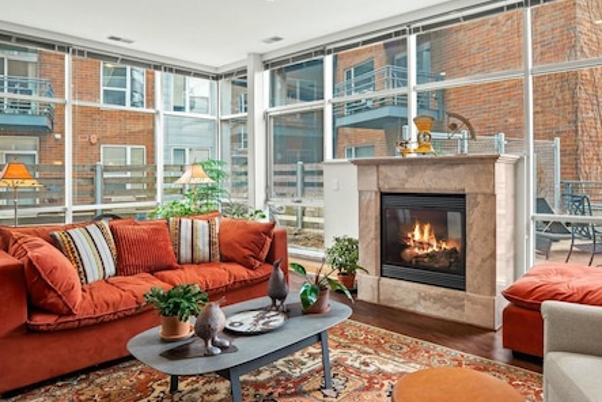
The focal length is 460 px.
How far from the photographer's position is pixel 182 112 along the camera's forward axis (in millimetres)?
6685

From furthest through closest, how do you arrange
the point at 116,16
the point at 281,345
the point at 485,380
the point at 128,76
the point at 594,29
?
the point at 128,76
the point at 116,16
the point at 594,29
the point at 281,345
the point at 485,380

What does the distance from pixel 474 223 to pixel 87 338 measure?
2816 mm

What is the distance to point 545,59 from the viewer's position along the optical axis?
3.76 meters

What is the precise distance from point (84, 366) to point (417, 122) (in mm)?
3080

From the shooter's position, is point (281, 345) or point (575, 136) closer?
point (281, 345)

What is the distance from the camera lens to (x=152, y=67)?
6.23 m

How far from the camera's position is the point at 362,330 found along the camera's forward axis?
3.52m

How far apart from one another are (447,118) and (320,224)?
2.18 metres

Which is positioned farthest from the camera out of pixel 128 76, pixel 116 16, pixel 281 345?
pixel 128 76

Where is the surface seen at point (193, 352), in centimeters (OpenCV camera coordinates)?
(-48, 69, 219)

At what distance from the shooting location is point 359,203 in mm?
4498

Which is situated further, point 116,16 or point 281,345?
point 116,16

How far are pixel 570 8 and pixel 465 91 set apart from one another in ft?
3.60

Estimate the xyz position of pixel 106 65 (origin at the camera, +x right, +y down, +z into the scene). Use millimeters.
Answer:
(-2402, -1691, 5872)

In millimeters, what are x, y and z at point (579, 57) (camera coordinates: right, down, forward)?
(2298, -1182, 3583)

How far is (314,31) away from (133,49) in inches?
93.6

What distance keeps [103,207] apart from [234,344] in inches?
168

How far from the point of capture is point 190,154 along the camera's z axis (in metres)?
6.79

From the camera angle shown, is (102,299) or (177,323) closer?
(177,323)

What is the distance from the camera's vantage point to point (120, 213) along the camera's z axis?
19.9ft

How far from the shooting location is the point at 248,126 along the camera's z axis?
6339 mm

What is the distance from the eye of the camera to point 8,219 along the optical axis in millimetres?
5283
